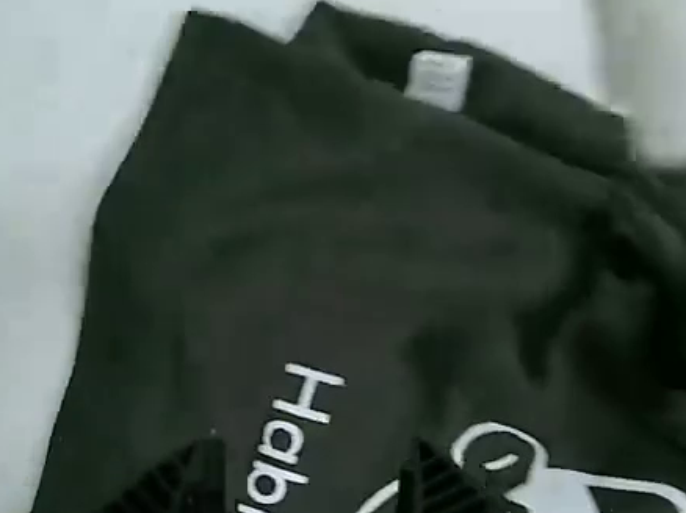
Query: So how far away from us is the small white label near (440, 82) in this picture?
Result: 0.220 meters.
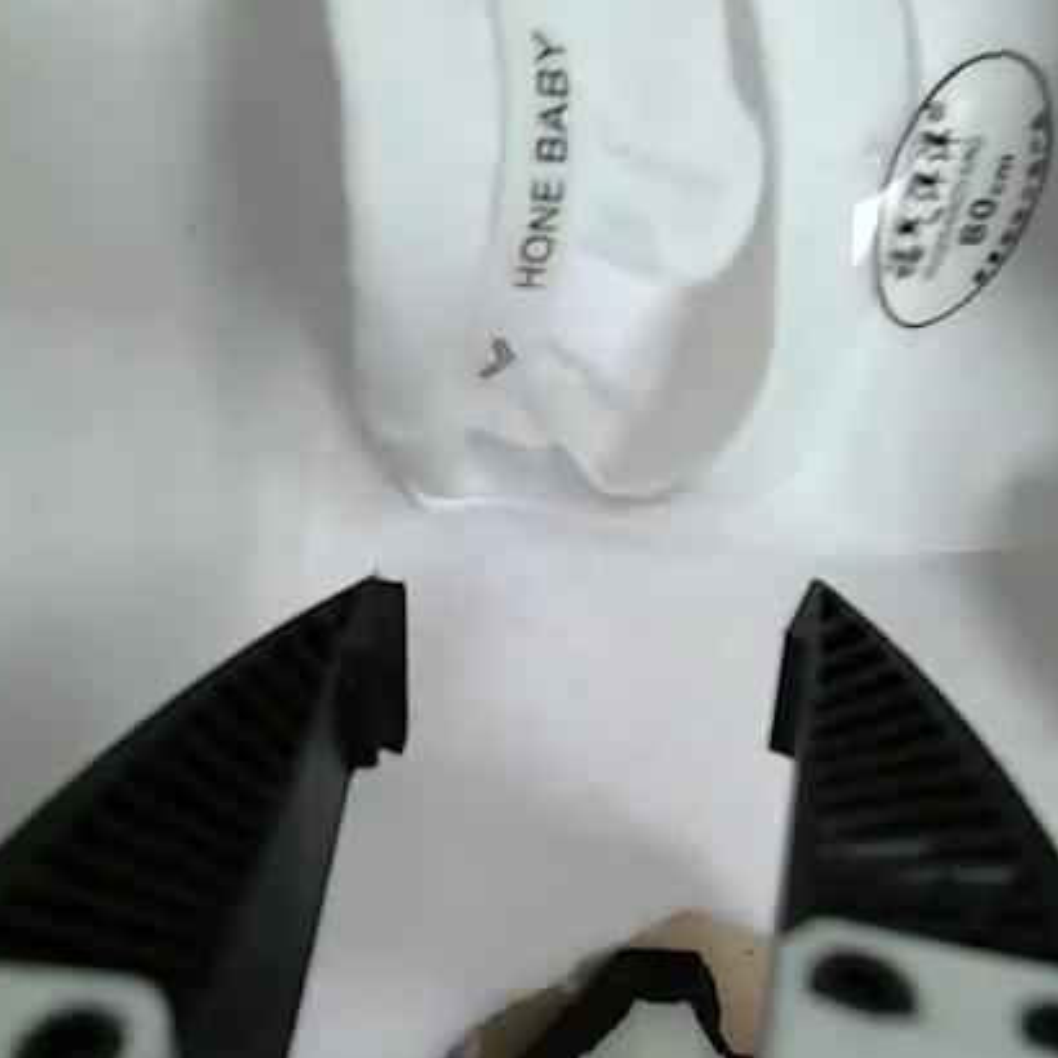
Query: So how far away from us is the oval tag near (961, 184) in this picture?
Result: 0.153 meters.
